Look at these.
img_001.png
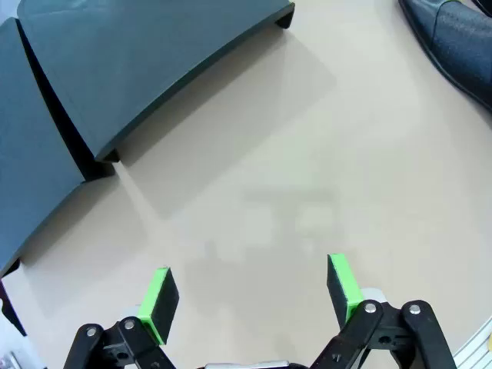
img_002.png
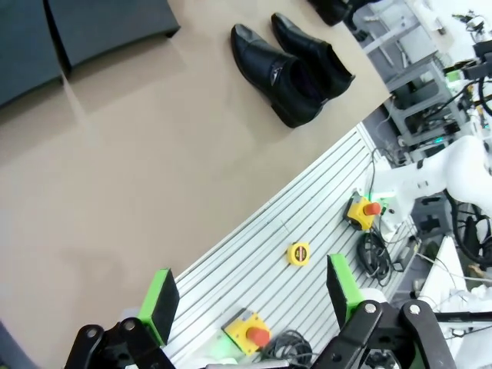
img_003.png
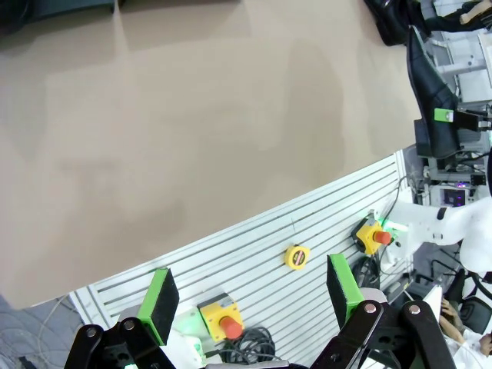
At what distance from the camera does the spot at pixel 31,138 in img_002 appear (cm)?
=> 34.5 centimetres
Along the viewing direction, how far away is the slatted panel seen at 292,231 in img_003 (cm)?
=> 67.8 centimetres
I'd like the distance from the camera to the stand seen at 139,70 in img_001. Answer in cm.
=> 20.5 centimetres
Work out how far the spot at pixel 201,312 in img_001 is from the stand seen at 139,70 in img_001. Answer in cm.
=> 22.3 centimetres
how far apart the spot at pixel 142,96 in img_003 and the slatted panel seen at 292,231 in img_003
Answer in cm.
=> 47.0 centimetres
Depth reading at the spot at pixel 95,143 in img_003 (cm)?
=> 34.1 centimetres
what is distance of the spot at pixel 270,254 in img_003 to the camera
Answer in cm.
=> 65.2 centimetres
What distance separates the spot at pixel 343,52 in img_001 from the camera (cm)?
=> 24.9 centimetres
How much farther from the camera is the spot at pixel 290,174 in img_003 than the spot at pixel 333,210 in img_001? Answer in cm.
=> 25.9 centimetres
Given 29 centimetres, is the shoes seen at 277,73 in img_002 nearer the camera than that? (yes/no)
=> No
